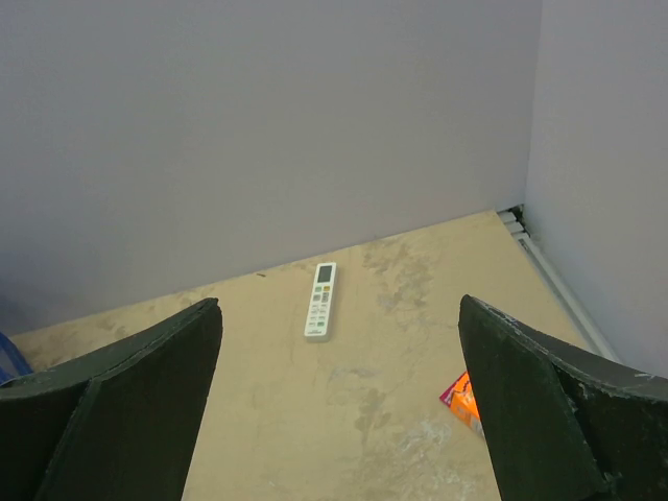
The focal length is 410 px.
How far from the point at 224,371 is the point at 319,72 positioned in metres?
0.451

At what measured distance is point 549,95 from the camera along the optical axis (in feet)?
1.826

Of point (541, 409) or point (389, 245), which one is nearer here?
point (541, 409)

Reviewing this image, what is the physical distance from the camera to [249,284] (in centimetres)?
74.2

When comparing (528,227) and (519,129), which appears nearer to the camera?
(519,129)

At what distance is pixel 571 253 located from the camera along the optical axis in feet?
1.967

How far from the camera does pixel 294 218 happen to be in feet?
2.297

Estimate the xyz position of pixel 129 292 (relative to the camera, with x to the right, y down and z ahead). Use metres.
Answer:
(-0.400, 0.068, 0.768)

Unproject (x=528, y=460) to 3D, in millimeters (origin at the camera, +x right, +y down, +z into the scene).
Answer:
(43, 47, 93)

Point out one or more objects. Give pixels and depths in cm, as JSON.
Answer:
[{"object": "remote control", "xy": [320, 302], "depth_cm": 64.9}]

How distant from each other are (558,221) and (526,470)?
60.3 cm

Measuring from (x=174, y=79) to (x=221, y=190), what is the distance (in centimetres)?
17.4

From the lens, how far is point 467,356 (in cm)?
13.8

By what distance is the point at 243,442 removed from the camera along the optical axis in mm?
534

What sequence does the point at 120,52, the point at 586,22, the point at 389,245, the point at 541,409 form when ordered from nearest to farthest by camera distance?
the point at 541,409, the point at 586,22, the point at 120,52, the point at 389,245

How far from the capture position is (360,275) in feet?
2.285

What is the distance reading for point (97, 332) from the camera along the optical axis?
748 millimetres

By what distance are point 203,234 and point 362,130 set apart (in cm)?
31.8
